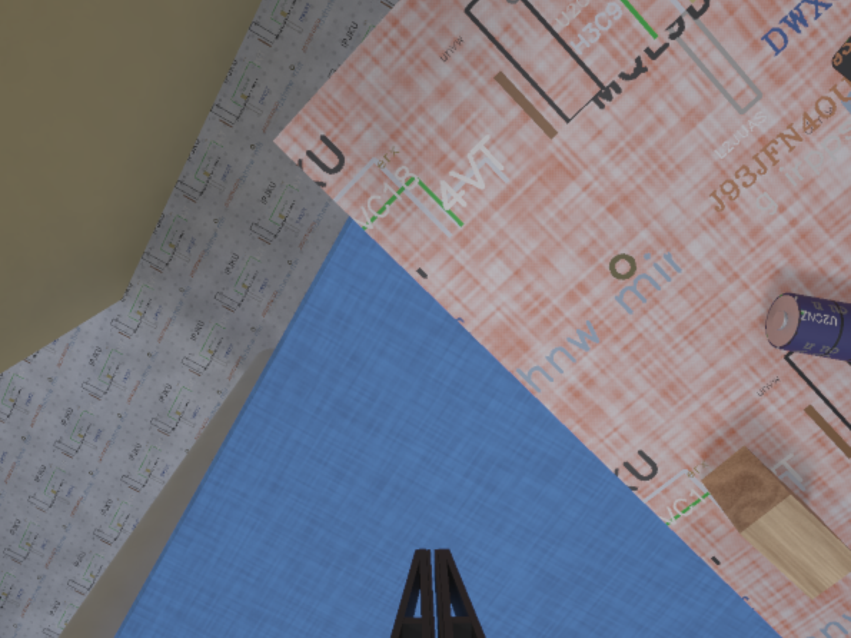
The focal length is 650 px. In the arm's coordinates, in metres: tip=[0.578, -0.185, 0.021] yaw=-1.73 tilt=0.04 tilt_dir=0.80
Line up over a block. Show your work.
Block: at (778, 522)
Spot straight below the gripper: (430, 379)
Error right in the picture: about 0.123 m
Error up in the picture: about -0.040 m
Picture right, in the arm's axes = (cos(yaw), sin(yaw)) = (cos(-1.73), sin(-1.73)) = (-0.159, -0.987)
Picture up, in the arm's axes = (-sin(yaw), cos(yaw)) = (0.987, -0.159)
Move = error right * picture right + error up * picture up = 0.123 * (-0.159, -0.987) + (-0.040) * (0.987, -0.159) = (-0.059, -0.115) m
Goal = tip + move = (0.578, -0.185) + (-0.059, -0.115) = (0.519, -0.300) m
Length of the move = sqrt((-0.059)^2 + (-0.115)^2) = 0.129 m
Already lined up (within 0.02 m)? 0.129 >= 0.02, so no
